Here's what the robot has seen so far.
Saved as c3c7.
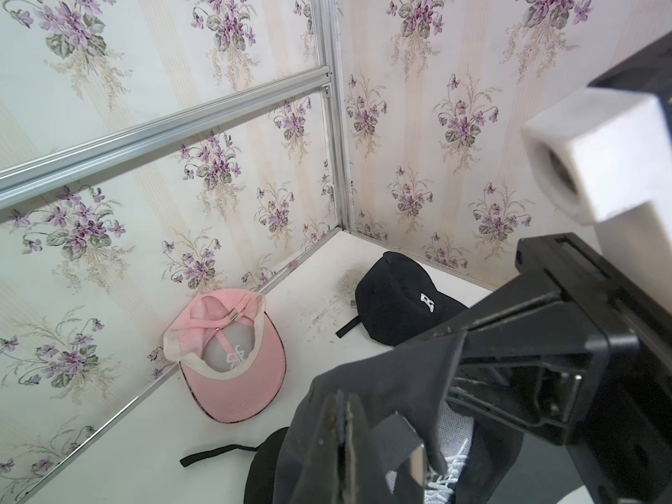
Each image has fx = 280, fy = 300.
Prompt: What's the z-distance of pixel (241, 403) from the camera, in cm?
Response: 49.0 cm

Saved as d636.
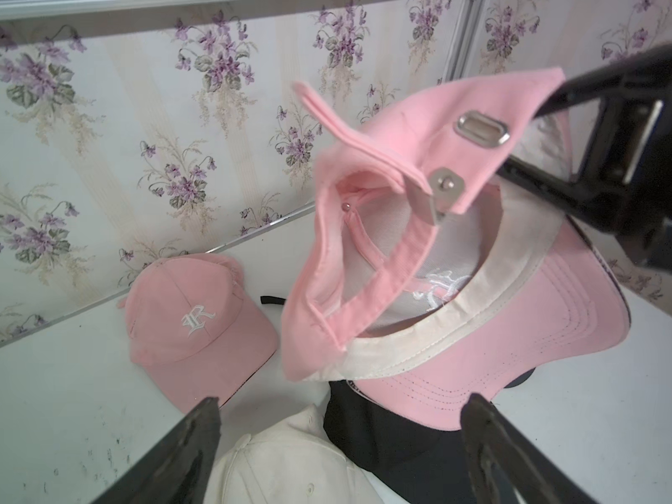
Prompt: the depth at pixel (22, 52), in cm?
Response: 32.7 cm

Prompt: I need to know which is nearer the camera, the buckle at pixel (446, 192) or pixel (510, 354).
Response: the buckle at pixel (446, 192)

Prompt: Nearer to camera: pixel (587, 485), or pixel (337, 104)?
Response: pixel (587, 485)

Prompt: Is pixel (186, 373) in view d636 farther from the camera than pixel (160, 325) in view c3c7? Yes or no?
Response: no

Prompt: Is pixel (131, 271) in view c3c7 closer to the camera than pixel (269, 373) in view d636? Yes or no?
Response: no

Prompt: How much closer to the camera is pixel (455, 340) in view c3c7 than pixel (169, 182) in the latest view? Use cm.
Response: 37.1 cm

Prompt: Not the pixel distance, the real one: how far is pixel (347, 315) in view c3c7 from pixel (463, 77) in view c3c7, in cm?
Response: 49.8 cm

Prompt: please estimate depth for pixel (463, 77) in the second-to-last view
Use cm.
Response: 52.1 cm

